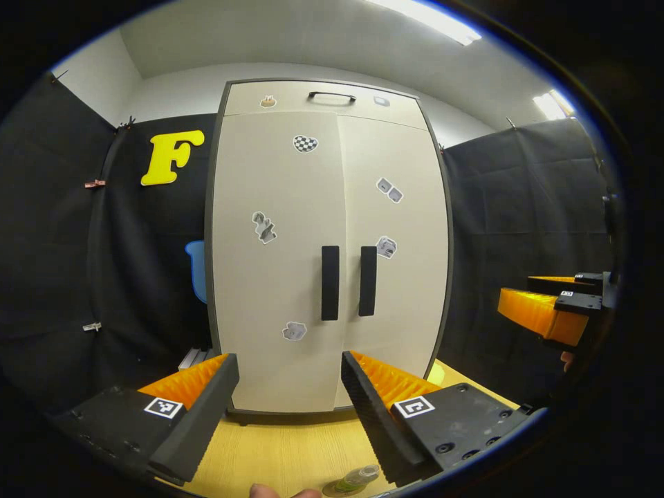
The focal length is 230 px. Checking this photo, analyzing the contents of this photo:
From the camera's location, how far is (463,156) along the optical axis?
1112 millimetres

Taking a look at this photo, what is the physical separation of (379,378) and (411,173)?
1.521 feet

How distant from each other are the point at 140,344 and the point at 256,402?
0.74 m

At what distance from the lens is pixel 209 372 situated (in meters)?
0.10

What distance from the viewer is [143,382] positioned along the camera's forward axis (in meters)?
0.60

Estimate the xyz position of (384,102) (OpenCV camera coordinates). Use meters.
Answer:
(0.161, -0.430, 0.448)

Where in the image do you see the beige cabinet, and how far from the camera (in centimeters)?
(325, 97), 41.9 centimeters

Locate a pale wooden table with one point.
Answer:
[277,449]

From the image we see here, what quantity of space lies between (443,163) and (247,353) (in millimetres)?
663

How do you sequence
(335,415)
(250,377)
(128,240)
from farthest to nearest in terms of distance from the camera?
(128,240) > (335,415) > (250,377)

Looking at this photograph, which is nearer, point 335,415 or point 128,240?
point 335,415

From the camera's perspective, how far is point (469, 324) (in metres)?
1.02

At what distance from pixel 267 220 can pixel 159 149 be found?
2.812 feet

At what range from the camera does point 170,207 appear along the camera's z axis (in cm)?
72.9

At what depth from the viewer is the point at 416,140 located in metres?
0.46

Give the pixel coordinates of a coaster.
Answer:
(330,491)

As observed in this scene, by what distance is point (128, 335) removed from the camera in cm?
60.8

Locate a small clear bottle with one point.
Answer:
(355, 476)

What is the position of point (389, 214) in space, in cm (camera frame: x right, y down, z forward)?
(11.8, -8.0, 43.7)

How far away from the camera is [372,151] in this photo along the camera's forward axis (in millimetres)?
434

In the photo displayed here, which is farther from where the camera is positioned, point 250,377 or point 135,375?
point 135,375
